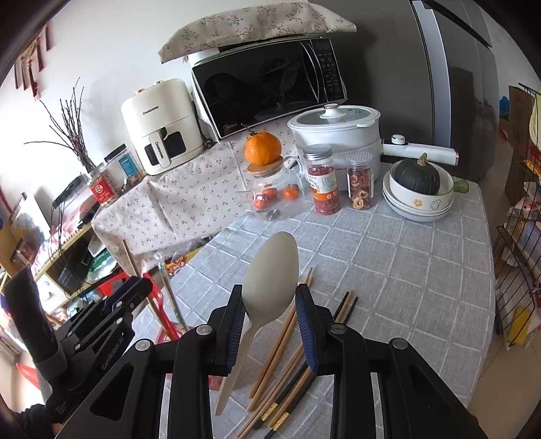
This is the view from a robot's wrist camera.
* **far object the surface at (351, 287) vs the surface at (201, 162):** surface at (201, 162)
* **the surface at (140, 289) camera depth (cm):** 17.3
* **the surface at (209, 64)-the surface at (307, 89) closer to camera:** surface at (209, 64)
* **the surface at (234, 156) vs the surface at (248, 396) farther:** surface at (234, 156)
* **true distance the surface at (248, 396) to the surface at (140, 289) (cm):** 20.5
